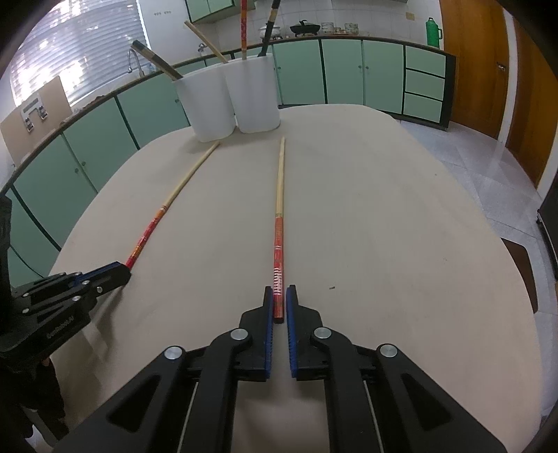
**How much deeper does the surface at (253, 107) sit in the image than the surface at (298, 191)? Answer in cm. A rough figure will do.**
8 cm

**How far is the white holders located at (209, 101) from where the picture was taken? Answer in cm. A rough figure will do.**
26 cm

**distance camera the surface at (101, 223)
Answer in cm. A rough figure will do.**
23 cm

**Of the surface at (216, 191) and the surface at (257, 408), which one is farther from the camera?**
the surface at (216, 191)

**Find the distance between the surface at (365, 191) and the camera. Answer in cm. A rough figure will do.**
18 cm

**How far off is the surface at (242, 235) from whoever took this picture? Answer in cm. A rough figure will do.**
17 cm

